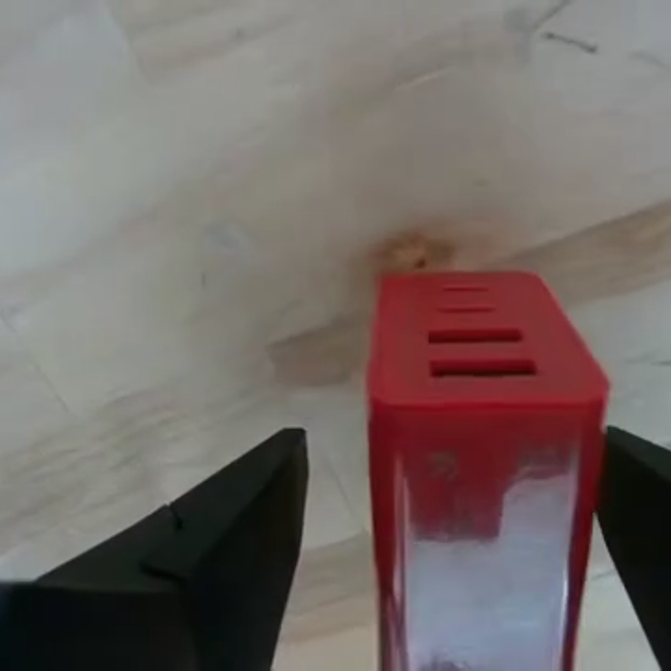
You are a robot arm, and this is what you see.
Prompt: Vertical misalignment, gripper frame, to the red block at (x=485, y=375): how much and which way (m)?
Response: 0.025 m up

